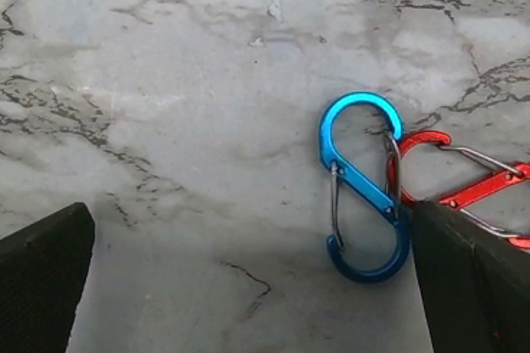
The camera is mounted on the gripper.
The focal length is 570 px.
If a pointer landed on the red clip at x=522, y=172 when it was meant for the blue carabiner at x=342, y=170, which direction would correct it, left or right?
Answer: Left.
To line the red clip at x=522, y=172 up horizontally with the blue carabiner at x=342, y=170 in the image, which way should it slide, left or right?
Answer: Left.
